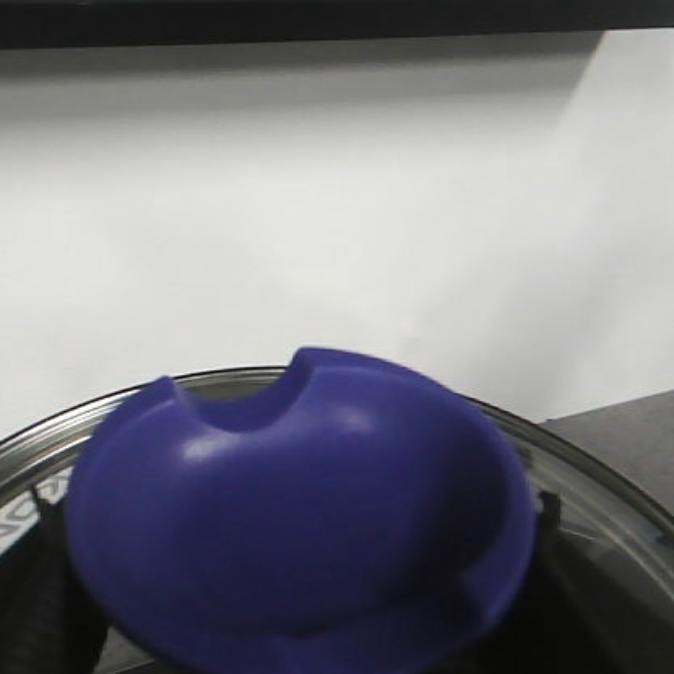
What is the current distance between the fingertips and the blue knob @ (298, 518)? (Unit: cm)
roughly 1.1 cm

